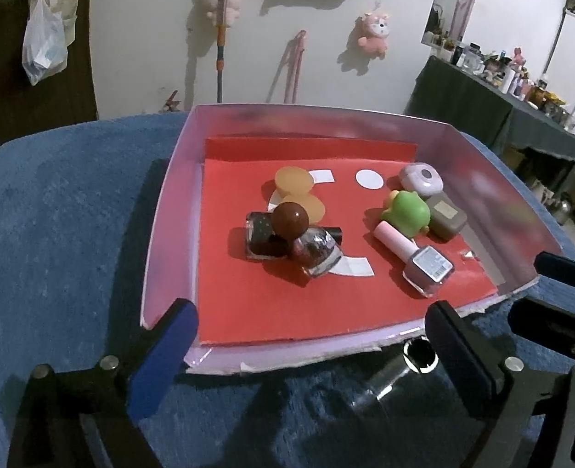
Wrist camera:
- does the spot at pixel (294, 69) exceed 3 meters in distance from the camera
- Nope
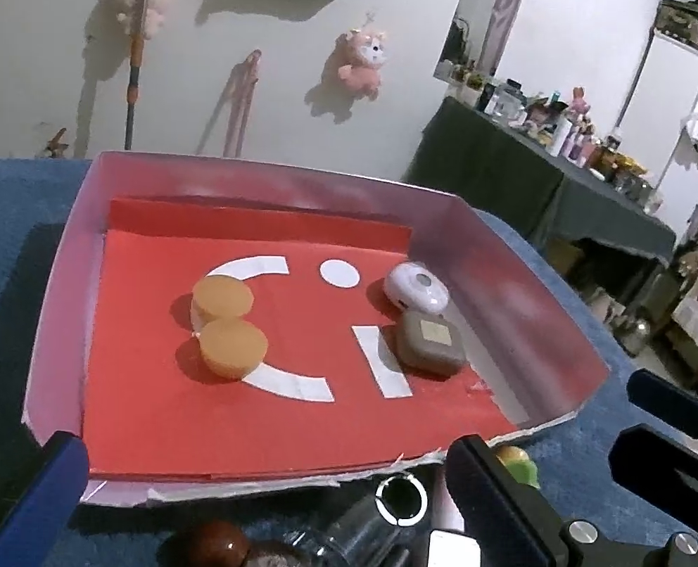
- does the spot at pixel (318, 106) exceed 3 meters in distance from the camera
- Nope
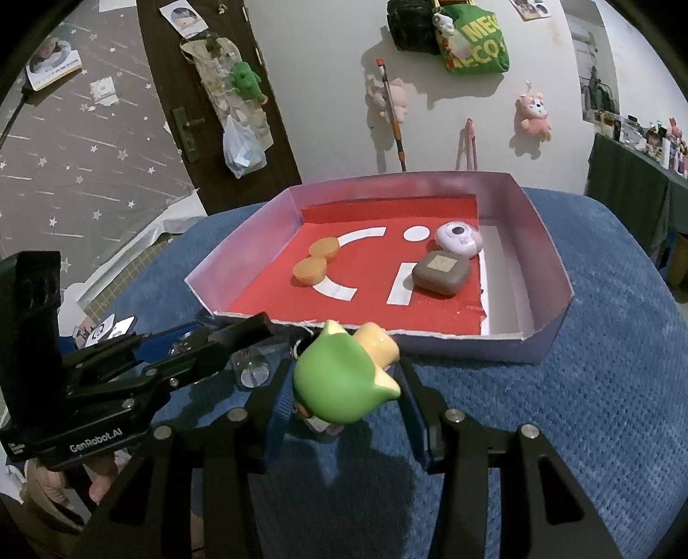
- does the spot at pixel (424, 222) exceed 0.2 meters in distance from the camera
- Yep
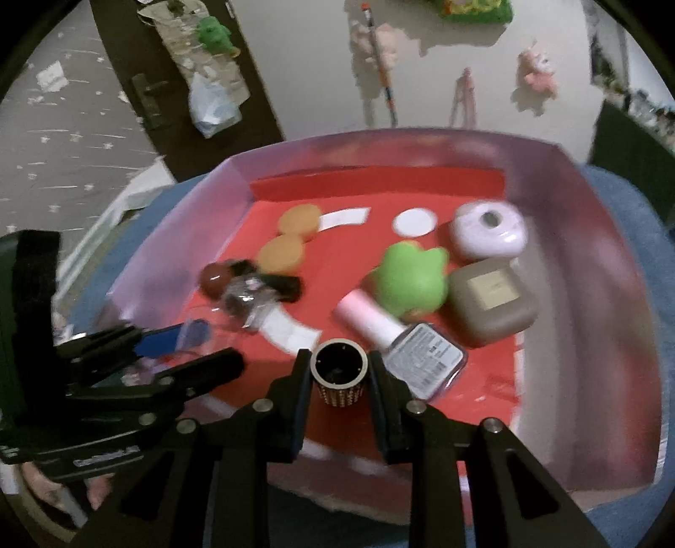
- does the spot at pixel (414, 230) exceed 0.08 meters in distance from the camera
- Yep
